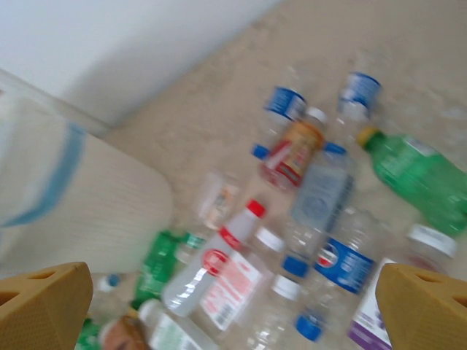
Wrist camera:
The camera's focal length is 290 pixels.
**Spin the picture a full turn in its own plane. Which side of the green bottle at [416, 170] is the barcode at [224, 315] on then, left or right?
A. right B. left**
B

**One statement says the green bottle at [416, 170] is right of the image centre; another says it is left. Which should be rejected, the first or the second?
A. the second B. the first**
A

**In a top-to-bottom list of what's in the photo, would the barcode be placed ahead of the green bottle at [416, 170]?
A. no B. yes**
A

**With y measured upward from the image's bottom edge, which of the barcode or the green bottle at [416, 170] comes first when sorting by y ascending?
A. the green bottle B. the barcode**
B

